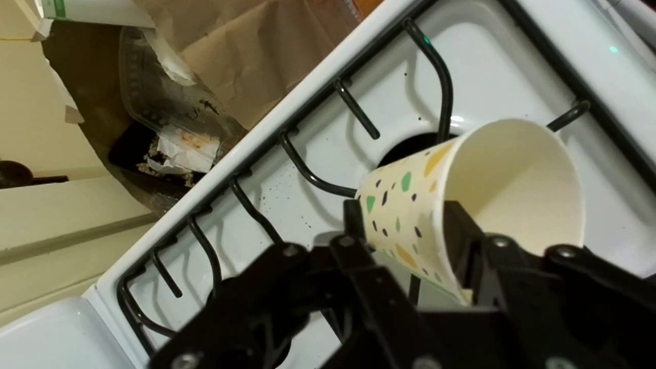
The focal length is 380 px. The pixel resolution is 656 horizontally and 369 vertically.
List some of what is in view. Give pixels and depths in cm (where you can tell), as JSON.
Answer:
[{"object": "clear plastic tub", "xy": [146, 95]}, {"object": "brown paper bag", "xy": [251, 57], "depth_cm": 46.5}]

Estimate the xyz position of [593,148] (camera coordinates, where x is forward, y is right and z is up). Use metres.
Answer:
(0.242, 0.169, 0.024)

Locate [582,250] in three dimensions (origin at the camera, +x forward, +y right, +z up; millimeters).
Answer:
(119, 79, -21)

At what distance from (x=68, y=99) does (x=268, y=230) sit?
14.97 inches

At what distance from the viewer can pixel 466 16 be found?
259 mm

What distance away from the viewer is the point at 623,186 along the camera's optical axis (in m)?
0.239

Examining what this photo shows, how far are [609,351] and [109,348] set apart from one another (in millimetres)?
459

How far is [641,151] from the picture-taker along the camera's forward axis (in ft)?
0.722

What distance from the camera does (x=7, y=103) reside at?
760mm

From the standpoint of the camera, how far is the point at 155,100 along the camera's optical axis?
0.595m

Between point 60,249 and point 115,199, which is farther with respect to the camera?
point 115,199

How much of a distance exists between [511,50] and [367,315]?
0.233 meters

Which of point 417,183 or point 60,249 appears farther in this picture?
point 60,249

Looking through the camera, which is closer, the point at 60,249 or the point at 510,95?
the point at 510,95

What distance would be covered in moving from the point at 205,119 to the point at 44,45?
205 millimetres

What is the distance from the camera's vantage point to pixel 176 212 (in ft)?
1.195

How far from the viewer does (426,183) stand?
0.547ft

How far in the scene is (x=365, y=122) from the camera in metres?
0.254
